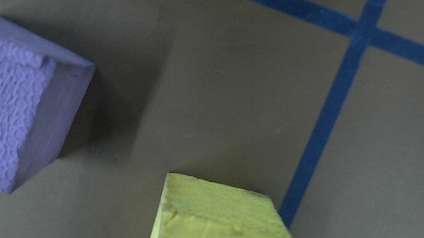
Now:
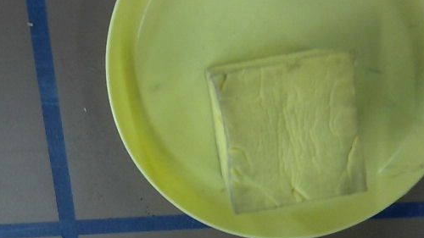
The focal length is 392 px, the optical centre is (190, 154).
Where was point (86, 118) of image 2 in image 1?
out of view
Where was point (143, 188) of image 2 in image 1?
out of view
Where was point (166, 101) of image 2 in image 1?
out of view
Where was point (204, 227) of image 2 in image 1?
out of view
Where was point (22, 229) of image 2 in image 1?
out of view
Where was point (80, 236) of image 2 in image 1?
out of view
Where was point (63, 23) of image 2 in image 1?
out of view
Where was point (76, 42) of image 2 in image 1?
out of view
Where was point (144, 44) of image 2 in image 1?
out of view
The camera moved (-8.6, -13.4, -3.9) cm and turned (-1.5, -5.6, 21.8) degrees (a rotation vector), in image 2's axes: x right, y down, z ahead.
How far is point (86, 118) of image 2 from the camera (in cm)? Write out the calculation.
In image 1: out of view, so can't triangulate
Depth by eye: about 22.2 cm
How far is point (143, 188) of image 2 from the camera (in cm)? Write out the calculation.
In image 1: out of view, so can't triangulate
Depth by eye: about 23.3 cm
